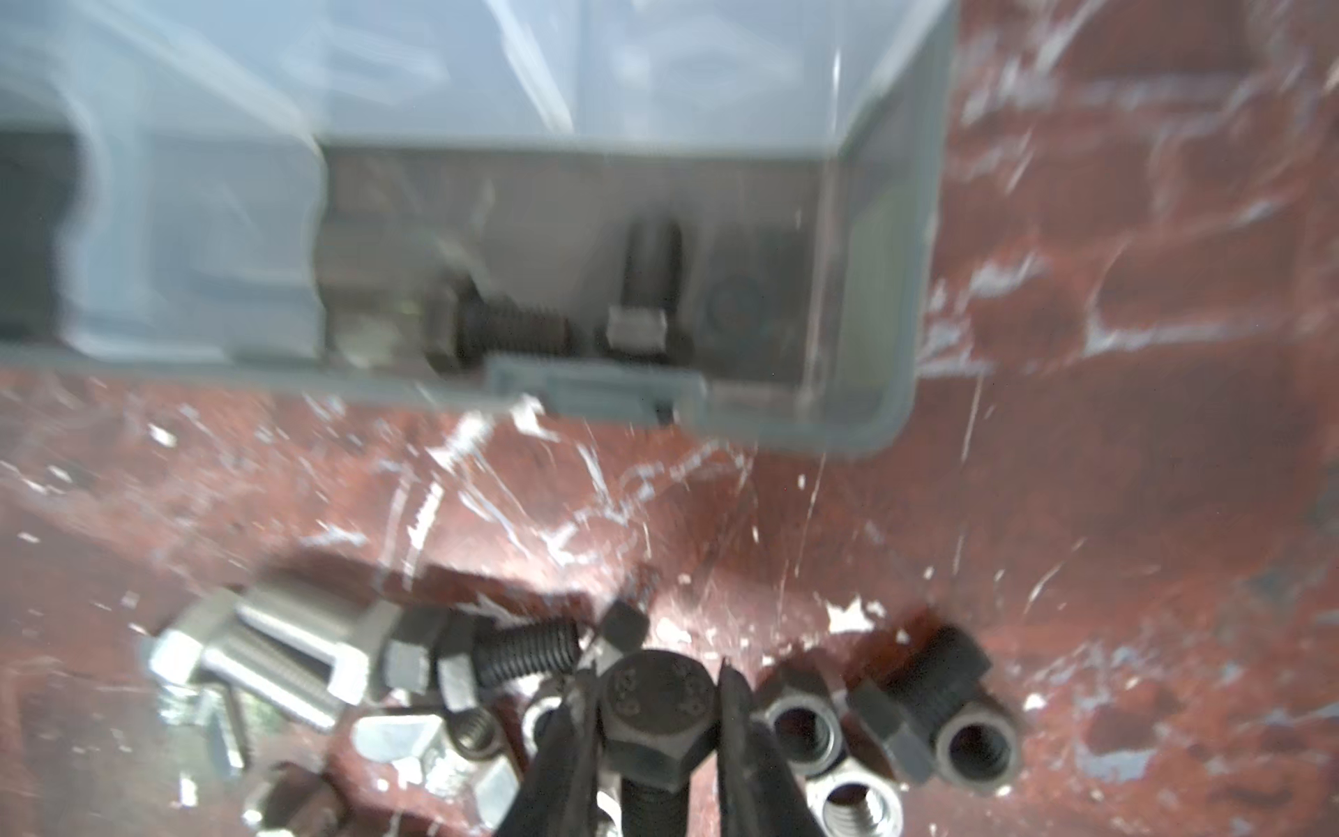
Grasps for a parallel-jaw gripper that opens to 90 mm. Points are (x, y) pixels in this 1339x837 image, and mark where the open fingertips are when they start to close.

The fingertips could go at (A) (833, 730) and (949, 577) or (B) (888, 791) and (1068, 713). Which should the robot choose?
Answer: A

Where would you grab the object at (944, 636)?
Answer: [[815, 601], [1031, 829]]

